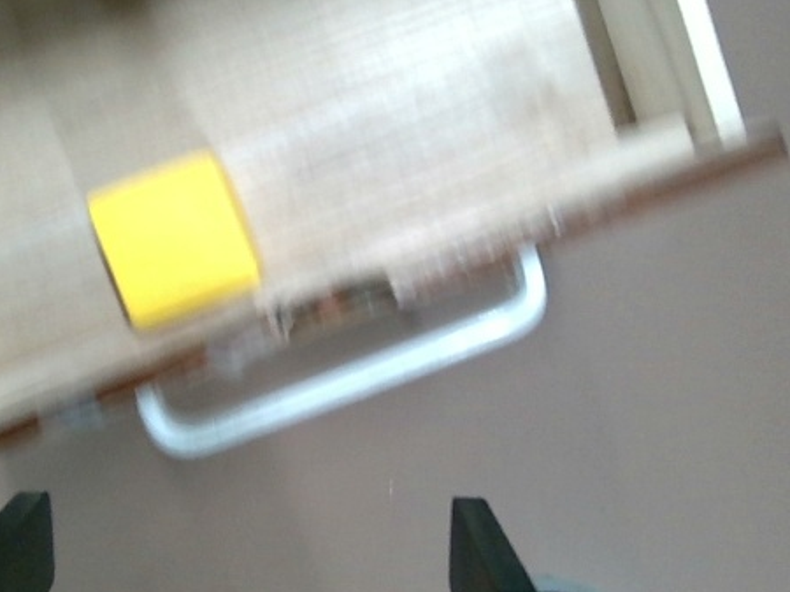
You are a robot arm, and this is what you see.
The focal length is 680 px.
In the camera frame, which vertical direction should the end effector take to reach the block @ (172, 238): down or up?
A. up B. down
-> A
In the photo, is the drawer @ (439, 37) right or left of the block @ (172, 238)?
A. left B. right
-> B
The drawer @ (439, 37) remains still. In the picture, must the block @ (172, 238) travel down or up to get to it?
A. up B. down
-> A
